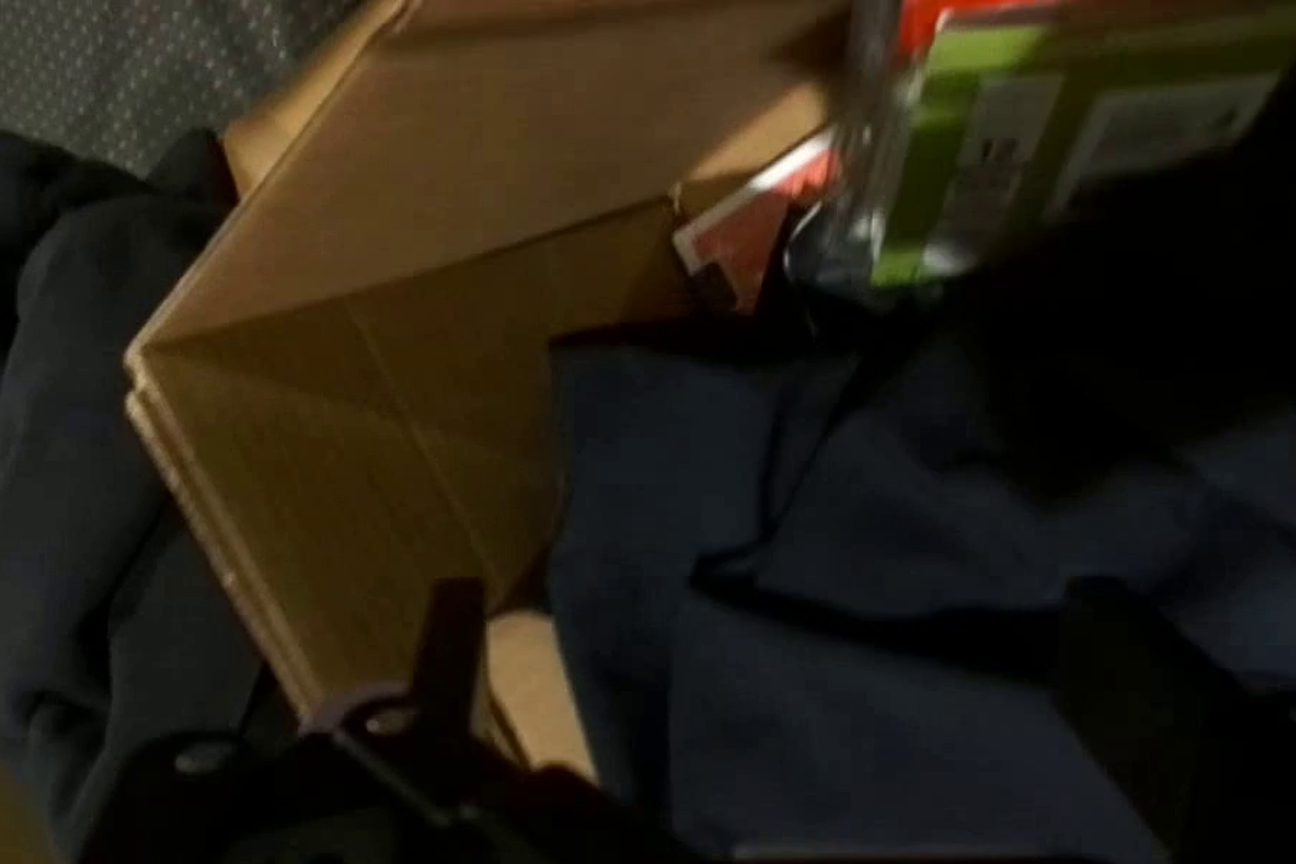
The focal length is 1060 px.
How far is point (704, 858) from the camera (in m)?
0.089
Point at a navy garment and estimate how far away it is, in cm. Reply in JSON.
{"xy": [20, 578], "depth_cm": 43.9}
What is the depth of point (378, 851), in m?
0.113
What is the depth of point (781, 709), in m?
0.275
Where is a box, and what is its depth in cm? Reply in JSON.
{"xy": [468, 156], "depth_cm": 24.7}
